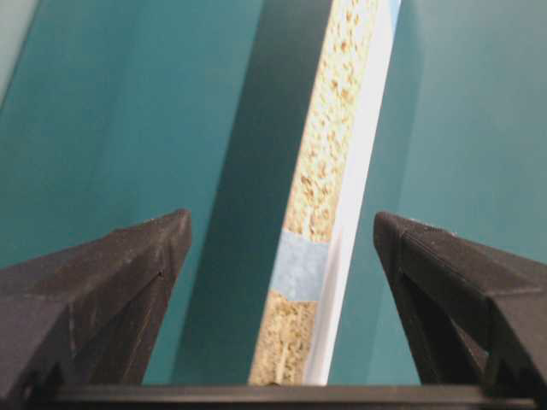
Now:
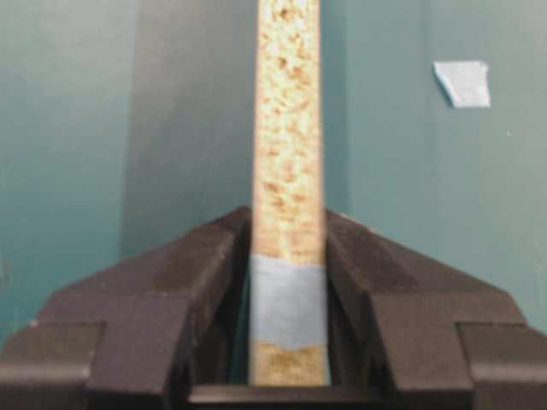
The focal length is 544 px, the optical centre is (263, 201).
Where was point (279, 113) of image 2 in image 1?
moved
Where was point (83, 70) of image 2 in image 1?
out of view
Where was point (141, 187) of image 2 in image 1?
out of view
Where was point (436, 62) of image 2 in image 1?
out of view
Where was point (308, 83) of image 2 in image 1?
moved
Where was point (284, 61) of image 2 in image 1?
moved
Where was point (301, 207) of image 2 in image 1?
moved
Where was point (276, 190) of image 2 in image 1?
moved
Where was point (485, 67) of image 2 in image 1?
out of view
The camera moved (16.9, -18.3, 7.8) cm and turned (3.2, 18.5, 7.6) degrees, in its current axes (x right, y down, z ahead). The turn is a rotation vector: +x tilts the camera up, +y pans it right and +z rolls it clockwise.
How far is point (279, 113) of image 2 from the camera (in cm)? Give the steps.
In image 1: it moved, so can't triangulate
Depth ~ 12.9 cm
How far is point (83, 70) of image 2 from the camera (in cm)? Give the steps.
In image 1: out of view, so can't triangulate
Depth ~ 19.0 cm
